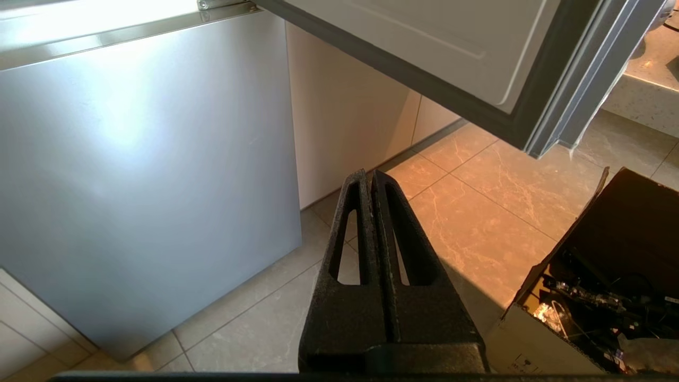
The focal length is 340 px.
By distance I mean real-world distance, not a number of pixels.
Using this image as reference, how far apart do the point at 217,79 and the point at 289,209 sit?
1.522 ft

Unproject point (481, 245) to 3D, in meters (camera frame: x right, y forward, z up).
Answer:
(0.508, 1.232, -0.199)

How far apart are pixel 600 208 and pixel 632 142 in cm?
91.5

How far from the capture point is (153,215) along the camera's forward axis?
0.73 m

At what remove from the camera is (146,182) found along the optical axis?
0.68 meters

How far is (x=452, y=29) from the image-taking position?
32.8 cm

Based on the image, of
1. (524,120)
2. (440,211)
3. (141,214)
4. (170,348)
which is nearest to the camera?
(524,120)

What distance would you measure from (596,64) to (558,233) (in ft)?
3.92

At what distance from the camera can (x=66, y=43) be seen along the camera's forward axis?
1.693 feet

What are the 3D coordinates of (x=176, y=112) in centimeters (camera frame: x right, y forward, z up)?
(-30.2, 64.2, 14.3)

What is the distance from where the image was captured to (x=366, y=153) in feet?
4.21

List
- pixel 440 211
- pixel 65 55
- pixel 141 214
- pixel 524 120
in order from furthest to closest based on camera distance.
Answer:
pixel 440 211
pixel 141 214
pixel 65 55
pixel 524 120

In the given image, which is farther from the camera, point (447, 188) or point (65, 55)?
point (447, 188)

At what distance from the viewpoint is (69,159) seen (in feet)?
1.86

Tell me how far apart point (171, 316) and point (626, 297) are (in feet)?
4.45

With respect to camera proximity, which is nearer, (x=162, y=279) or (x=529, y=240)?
(x=162, y=279)

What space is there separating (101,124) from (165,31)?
0.19 meters

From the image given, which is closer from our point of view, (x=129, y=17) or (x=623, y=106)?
(x=129, y=17)

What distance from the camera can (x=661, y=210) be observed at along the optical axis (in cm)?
94.1

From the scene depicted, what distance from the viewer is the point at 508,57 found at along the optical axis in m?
0.30

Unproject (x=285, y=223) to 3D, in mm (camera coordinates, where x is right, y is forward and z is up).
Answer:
(-164, 1049, -101)

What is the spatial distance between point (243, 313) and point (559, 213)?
1.22 m

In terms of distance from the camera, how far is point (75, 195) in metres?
0.60
